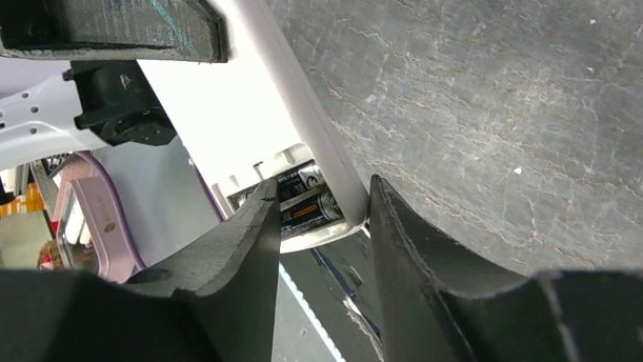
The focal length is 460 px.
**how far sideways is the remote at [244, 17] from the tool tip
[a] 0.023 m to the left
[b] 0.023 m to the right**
a

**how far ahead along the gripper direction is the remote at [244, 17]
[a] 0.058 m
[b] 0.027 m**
b

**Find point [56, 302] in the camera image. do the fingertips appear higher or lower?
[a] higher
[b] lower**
a

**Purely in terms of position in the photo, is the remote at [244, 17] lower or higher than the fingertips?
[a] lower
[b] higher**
b

